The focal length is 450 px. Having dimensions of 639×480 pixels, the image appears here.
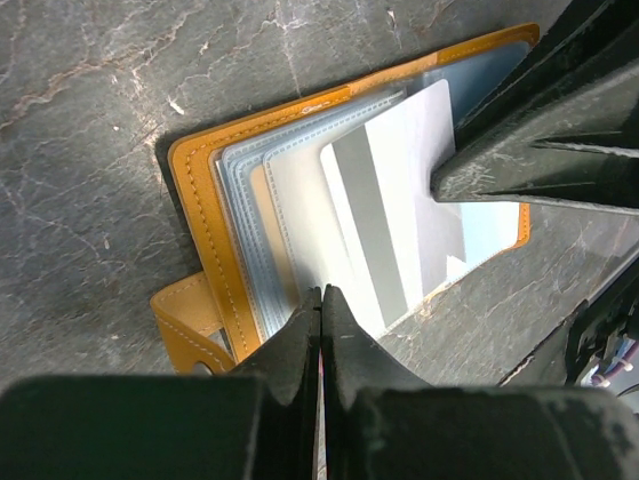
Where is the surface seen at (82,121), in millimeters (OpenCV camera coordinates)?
(-53, -27, 101)

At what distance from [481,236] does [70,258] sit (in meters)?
0.16

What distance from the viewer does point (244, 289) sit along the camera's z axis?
0.14m

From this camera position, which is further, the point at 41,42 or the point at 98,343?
the point at 98,343

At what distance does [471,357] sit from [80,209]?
0.23 metres

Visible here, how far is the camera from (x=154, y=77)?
0.11 metres

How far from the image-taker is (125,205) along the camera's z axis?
113mm

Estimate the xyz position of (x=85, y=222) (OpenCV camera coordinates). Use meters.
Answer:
(-0.057, -0.004, 0.109)

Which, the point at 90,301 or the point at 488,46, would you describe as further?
the point at 488,46

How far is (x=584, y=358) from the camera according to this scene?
0.36 m

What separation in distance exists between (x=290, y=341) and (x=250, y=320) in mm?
47

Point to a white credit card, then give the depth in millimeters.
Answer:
(394,205), 159 millimeters

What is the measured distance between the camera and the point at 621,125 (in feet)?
0.48

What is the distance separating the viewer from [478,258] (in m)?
0.20

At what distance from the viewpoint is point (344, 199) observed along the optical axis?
0.477 feet

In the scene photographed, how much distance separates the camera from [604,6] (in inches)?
5.53

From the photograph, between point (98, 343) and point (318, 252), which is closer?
point (98, 343)

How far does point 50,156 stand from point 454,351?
0.700 ft
